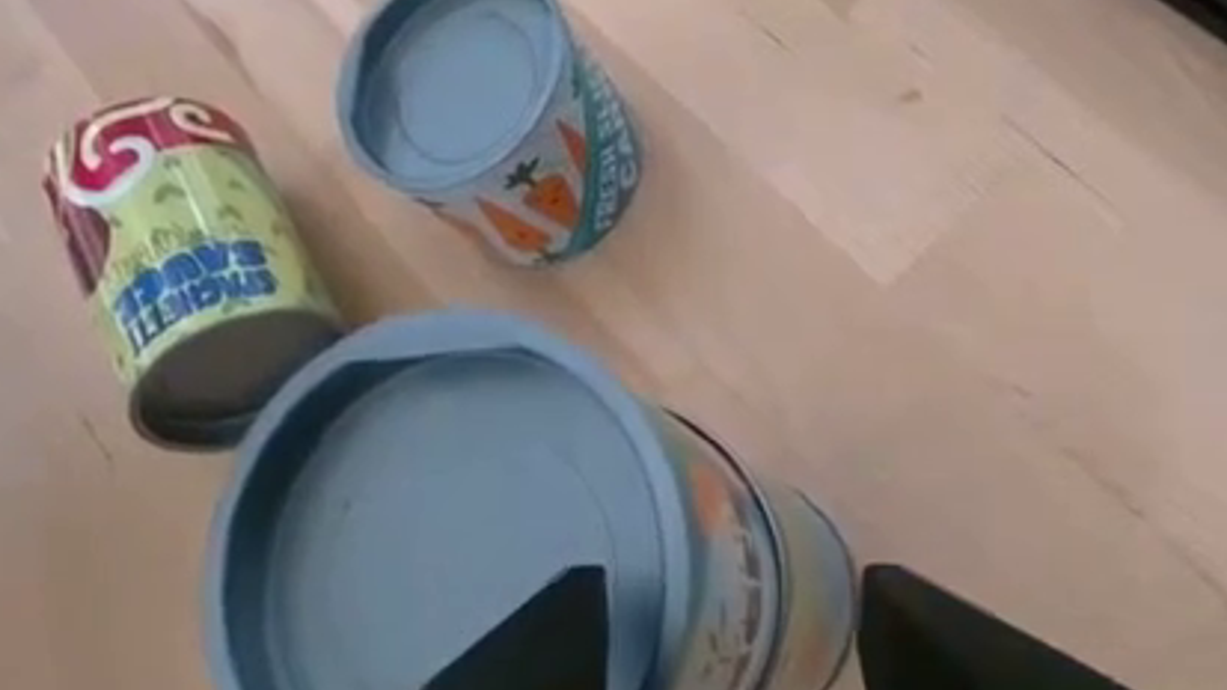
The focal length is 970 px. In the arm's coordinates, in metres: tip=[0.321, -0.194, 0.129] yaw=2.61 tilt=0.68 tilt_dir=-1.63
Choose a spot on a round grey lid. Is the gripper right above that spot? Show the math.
Round grey lid: at (447, 81)
Going straight down, the gripper lands at: (897, 653)
Offset right in the picture ≈ -0.097 m
Offset up in the picture ≈ 0.140 m
Picture right, in the arm's axes = (cos(yaw), sin(yaw)) = (cos(2.61), sin(2.61)) = (-0.862, 0.507)
Picture up, in the arm's axes = (-sin(yaw), cos(yaw)) = (-0.507, -0.862)
Move = offset right × picture right + offset up × picture up = -0.097 × (-0.862, 0.507) + 0.140 × (-0.507, -0.862) = (0.013, -0.170) m
Goal = tip + move = (0.321, -0.194) + (0.013, -0.170) = (0.334, -0.364) m
Length of the move = √(0.013² + (-0.170)²) = 0.170 m
Lined up (within 0.02 m)? 0.170 ≥ 0.02, so no
